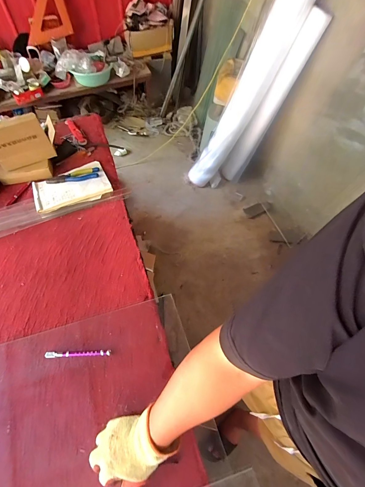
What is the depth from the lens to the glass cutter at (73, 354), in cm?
59.7
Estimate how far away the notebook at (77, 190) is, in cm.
83.5
